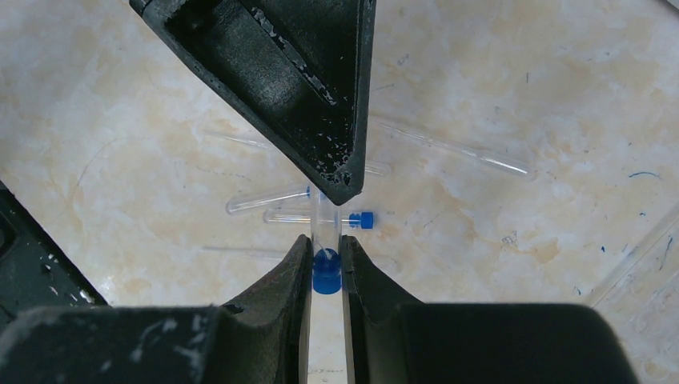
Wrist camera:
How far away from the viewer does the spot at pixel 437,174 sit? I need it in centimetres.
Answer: Its depth is about 25.7cm.
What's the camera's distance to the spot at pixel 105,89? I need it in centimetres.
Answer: Depth: 29.7cm.
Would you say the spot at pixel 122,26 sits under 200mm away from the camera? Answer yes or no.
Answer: no
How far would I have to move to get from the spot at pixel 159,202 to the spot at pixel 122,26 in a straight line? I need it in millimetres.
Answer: About 157mm apart.
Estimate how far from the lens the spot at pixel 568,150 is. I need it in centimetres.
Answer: It's 24.5cm away.
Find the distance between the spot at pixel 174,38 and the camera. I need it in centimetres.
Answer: I'd estimate 9.0cm.
